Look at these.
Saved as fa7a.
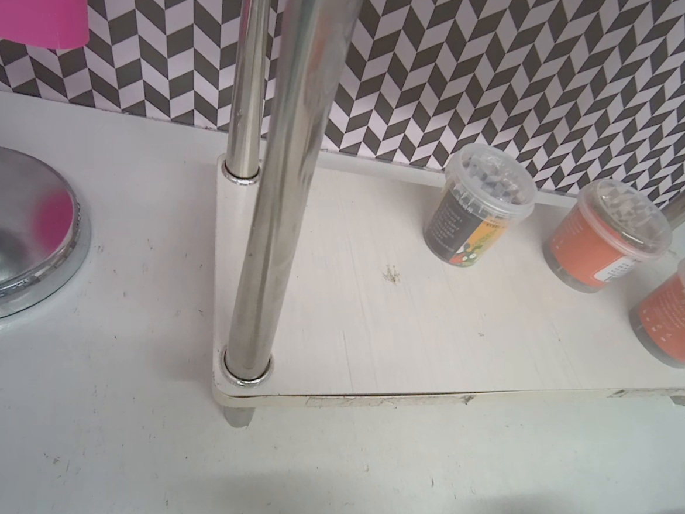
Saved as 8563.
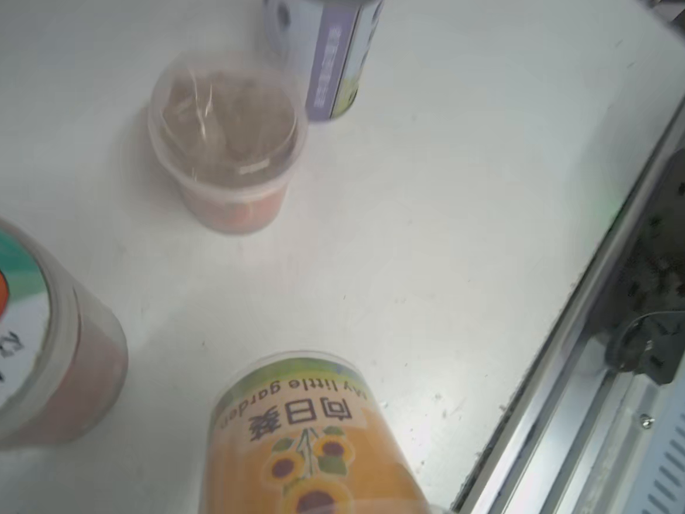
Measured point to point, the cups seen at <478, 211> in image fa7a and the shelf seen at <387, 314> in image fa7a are 3.7 inches apart.
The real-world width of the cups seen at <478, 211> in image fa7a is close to 2.4 inches.
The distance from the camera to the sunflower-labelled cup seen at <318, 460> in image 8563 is 3.2 inches.
